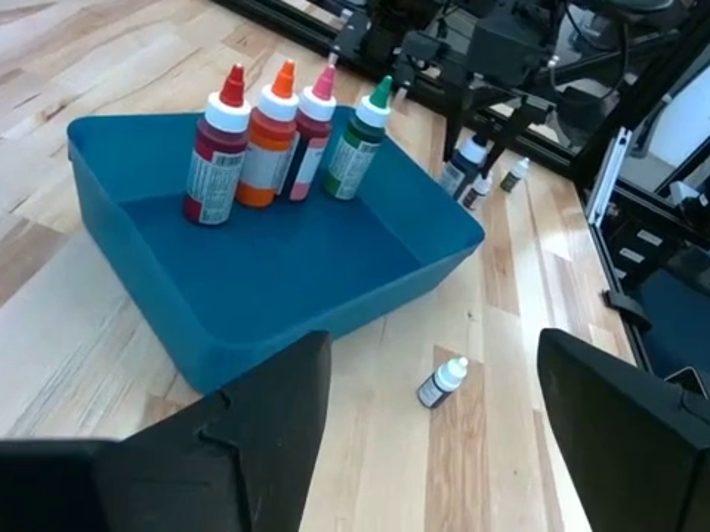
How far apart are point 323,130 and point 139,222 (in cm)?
15.2

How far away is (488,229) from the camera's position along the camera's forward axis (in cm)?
53.9

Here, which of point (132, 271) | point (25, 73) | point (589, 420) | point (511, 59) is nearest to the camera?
point (589, 420)

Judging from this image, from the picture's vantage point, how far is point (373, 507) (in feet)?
0.899

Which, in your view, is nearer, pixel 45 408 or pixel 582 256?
pixel 45 408

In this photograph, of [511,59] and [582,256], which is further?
[582,256]

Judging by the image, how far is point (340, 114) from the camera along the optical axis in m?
0.454

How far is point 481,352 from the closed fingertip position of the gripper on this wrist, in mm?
305

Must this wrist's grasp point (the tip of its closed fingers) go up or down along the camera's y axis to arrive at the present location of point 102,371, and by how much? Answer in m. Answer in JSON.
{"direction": "down", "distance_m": 0.038}

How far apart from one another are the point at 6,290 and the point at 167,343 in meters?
0.094

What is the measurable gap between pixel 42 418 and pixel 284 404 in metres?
0.228

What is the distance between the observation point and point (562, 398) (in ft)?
0.290

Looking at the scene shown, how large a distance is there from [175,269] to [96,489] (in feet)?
1.041

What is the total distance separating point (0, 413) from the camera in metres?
0.242

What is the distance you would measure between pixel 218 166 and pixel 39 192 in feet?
0.398

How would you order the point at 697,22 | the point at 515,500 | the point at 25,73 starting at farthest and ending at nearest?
1. the point at 697,22
2. the point at 25,73
3. the point at 515,500

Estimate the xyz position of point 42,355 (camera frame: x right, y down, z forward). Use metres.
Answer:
(-0.166, 0.048, 0.268)

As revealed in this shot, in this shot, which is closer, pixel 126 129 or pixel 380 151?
pixel 126 129

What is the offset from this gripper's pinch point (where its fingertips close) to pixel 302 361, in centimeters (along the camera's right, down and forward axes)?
(-2.9, -0.3, -1.9)

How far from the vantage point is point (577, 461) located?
0.083 m

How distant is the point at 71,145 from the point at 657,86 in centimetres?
70.7

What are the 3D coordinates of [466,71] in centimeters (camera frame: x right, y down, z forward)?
(9.7, -16.9, 41.0)

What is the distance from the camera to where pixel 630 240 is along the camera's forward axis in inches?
31.06

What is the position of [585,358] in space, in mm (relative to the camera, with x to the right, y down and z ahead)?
(42, 17, 83)

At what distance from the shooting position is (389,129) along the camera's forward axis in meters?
0.617

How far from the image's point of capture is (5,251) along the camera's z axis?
11.87 inches

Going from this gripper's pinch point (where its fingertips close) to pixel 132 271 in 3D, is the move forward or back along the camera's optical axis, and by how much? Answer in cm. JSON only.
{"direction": "forward", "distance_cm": 18.0}
